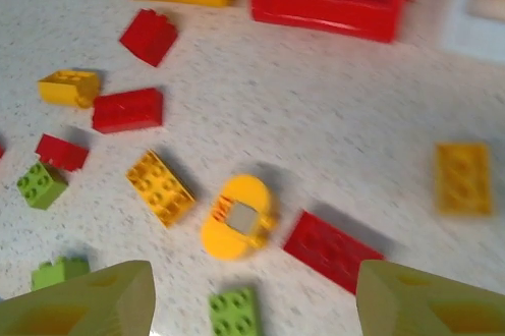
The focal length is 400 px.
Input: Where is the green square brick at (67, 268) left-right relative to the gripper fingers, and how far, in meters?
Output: Left 0.146 meters
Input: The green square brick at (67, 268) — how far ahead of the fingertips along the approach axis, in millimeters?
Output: 165 millimeters
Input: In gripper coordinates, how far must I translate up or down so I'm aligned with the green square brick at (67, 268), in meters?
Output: Down 0.164 meters
